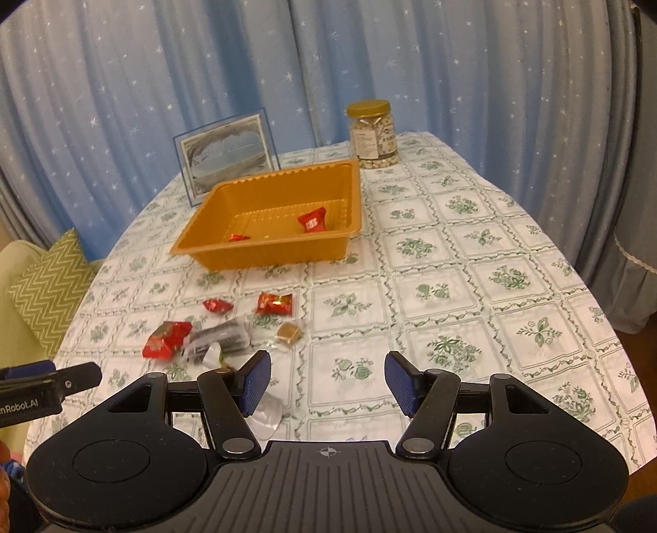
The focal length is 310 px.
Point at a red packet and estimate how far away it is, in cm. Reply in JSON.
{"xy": [270, 304], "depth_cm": 35.0}
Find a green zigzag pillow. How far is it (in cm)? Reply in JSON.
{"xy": [65, 263], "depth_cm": 77.2}
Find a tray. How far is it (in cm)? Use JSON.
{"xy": [263, 206], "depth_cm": 54.6}
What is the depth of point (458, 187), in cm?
48.9
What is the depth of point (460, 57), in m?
0.676
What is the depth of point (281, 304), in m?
0.350
